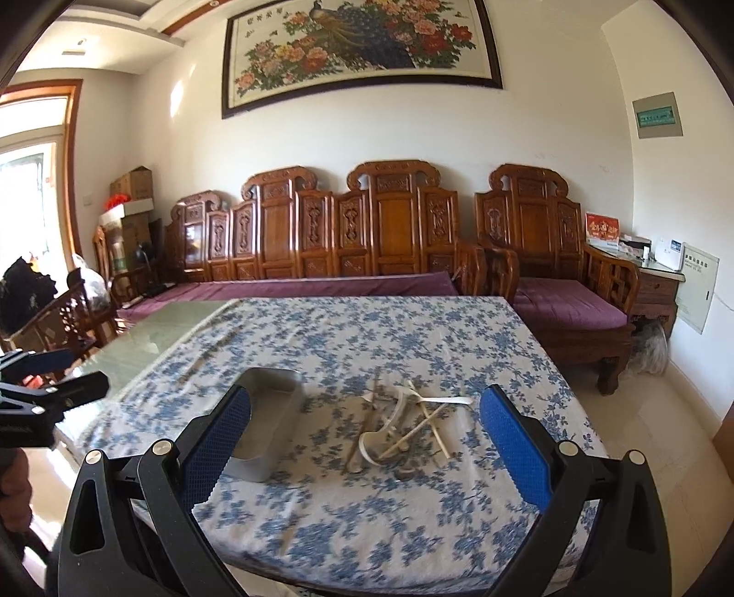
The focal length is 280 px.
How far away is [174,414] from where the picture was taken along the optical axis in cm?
43.7

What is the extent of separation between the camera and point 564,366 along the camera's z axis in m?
0.945

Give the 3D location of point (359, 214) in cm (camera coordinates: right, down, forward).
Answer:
(-3.1, -53.7, 152.7)

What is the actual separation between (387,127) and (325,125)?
0.370m

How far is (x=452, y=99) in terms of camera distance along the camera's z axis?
1.244 meters

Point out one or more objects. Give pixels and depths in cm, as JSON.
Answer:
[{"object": "grey metal tin", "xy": [269, 413], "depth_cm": 45.4}, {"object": "armchair", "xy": [560, 276], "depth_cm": 135.7}]

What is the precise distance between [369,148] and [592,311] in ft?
4.693

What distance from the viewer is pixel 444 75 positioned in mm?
1174

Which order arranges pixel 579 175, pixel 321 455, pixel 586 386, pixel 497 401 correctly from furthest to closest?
pixel 579 175 → pixel 586 386 → pixel 321 455 → pixel 497 401

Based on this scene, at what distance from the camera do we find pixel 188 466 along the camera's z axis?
0.206 ft

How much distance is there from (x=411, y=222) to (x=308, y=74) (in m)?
1.176

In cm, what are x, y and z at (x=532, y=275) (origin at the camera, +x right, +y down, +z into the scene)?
(94.8, -19.7, 139.9)

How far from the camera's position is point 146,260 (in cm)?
153.8

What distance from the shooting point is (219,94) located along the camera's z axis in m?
1.374

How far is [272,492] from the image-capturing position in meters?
0.308

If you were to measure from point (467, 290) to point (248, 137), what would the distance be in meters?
1.636

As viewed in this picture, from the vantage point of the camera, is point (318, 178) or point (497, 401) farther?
point (318, 178)

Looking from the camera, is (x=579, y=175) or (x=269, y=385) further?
(x=579, y=175)
